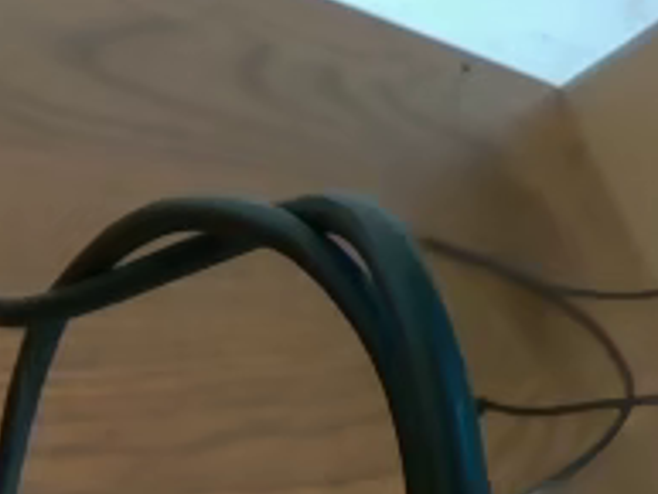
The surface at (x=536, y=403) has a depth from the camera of 72.1 cm.
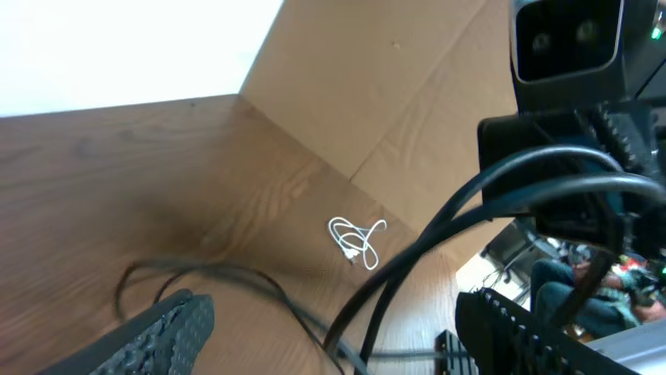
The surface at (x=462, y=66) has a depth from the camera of 79.9 cm.
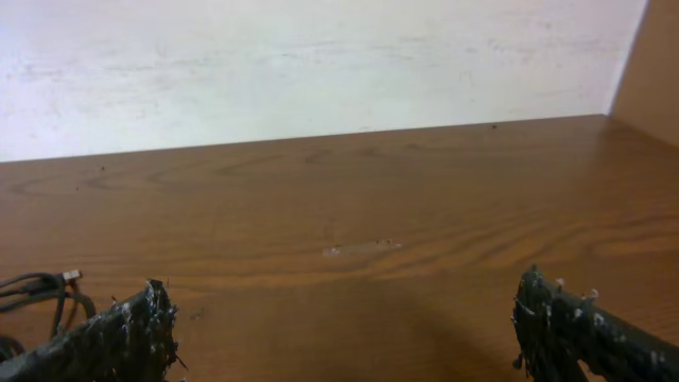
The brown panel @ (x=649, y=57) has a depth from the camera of 54.9 cm.
